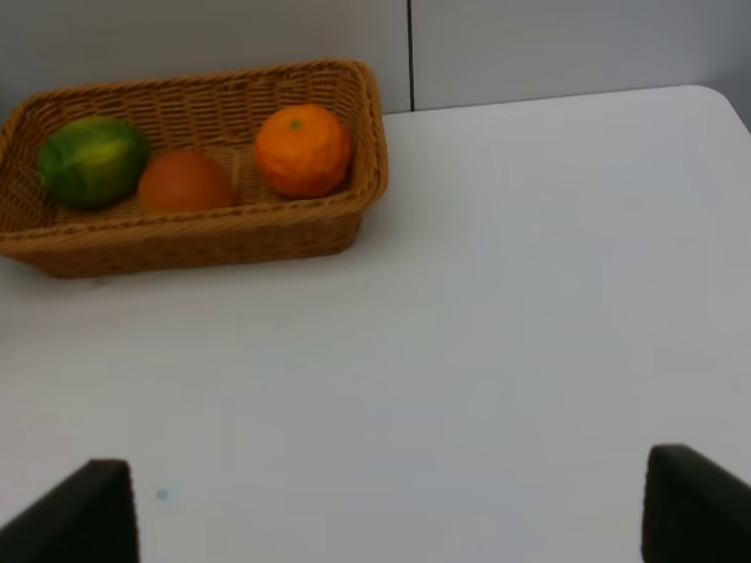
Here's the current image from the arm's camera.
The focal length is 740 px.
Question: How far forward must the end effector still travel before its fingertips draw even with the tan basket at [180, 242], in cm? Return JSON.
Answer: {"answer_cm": 40.9}

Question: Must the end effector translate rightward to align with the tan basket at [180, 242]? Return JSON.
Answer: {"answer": false}

